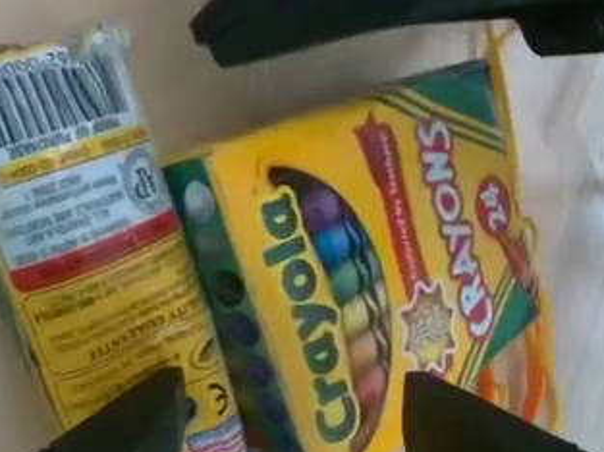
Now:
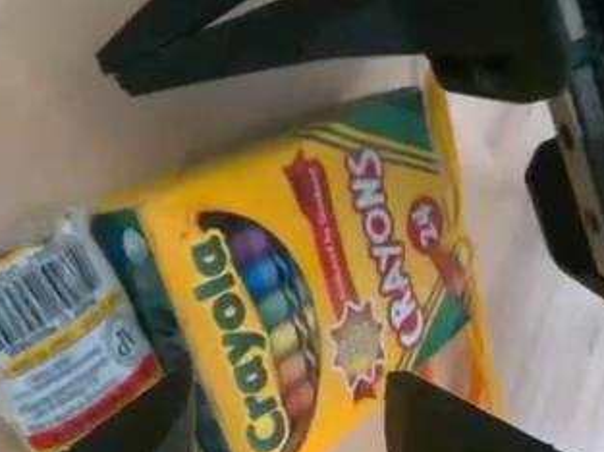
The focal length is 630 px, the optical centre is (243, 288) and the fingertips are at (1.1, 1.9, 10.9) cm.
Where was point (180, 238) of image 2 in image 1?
[250, 193]
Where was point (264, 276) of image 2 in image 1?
[335, 244]
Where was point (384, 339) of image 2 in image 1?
[455, 326]
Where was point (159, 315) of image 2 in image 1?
[224, 281]
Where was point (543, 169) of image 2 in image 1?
out of view
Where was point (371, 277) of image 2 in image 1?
[441, 257]
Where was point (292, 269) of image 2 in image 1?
[363, 239]
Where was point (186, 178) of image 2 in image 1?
[256, 130]
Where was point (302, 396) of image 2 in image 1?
[372, 382]
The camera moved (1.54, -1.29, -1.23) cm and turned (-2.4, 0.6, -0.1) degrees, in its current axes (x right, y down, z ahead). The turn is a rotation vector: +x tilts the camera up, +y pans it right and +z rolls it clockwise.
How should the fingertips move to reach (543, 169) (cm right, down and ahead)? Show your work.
Match in image 1: out of view, so can't triangulate
Depth ~ 15.5 cm
Right of the camera = (x - centre x) * depth / focal length = (543 - 243) * 15.5 / 630 = 7.4 cm
Down from the camera = (y - centre y) * depth / focal length = (169 - 288) * 15.5 / 630 = -2.9 cm
Offset = (right, down, depth) - fingertips = (7.4, -2.9, 15.5) - (1.1, 1.9, 10.9) = (6.3, -4.8, 4.6) cm
If I closed now, would that point be between the fingertips? no
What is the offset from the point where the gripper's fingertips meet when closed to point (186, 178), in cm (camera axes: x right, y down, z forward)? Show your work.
Match in image 1: (256, 130)
Lens distortion: small
Corrected for the turn = (256, 130) rotated by (2.4, -0.6, 0.1) degrees = (250, 102)
Shift in y = 102 - 178 = -76 px
Pixels from centre = 102 - 288 = -186 px
Depth = (focal length * move down - pixels from centre * move ahead) / shift = (630 * (-1.29) - (-186) * (-1.23)) / (-76) = (-812.7 - 228.78) / (-76) = -1041.48 / (-76) = 13.7 cm
Right of the camera = (x - centre x) * depth / focal length = (186 - 243) * 13.7 / 630 = -1.2 cm
Down from the camera = (y - centre y) * depth / focal length = (178 - 288) * 13.7 / 630 = -2.4 cm
Offset = (right, down, depth) - fingertips = (-1.2, -2.4, 13.7) - (1.1, 1.9, 10.9) = (-2.3, -4.3, 2.8) cm
If I closed now, would that point be between the fingertips? no
